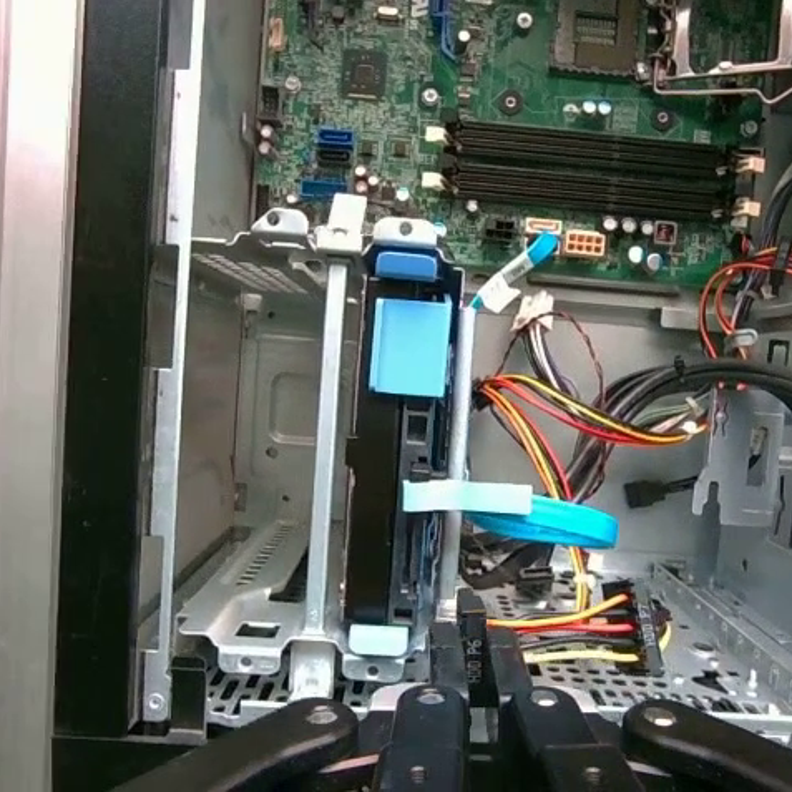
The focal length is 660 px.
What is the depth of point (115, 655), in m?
0.168
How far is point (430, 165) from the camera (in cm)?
31.7
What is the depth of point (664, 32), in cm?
31.4
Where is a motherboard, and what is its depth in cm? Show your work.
Pixel: (502, 118)
Endpoints: (260, 132), (758, 141)
Size in pixels = sqrt((758 - 260)^2 + (141 - 132)^2) = 498 px
Actual size ≈ 24.2 cm
Depth = focal length * actual size / size in pixels = 660 * 24.2 / 498 = 32.1 cm
